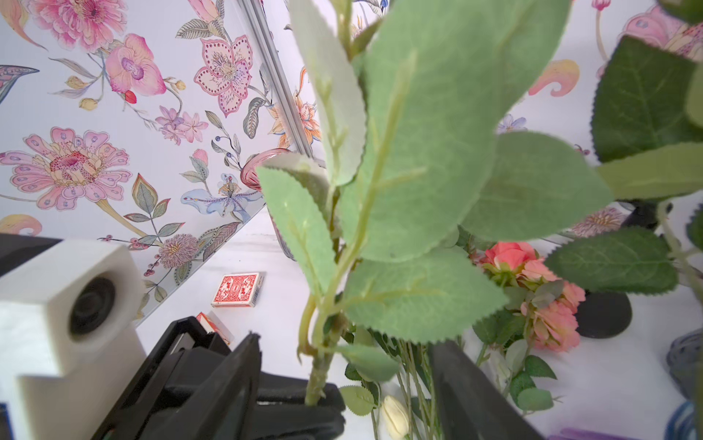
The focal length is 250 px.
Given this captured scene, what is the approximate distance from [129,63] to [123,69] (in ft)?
0.047

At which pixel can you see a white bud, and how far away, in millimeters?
(395, 415), 312 millimeters

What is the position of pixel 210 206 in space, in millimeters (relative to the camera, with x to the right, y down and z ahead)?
(-358, -11, 663)

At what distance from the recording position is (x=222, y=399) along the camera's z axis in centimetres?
6.7

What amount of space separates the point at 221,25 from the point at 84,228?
19.06 inches

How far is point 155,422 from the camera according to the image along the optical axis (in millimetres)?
102

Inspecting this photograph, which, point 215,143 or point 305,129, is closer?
point 215,143

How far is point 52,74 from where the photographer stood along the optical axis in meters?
0.392

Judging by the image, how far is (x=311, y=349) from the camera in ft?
0.294

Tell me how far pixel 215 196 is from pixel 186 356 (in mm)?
609

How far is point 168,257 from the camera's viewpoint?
0.617 m

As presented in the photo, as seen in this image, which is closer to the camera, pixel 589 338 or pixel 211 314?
pixel 589 338

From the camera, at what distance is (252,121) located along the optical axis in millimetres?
673

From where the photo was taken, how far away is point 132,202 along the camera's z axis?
20.81 inches

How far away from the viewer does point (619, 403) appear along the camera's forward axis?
0.980 ft

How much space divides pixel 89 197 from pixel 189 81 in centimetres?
29.2

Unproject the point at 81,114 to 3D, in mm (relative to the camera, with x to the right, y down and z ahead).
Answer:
(-460, -157, 431)

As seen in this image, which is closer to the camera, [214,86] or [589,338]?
[589,338]
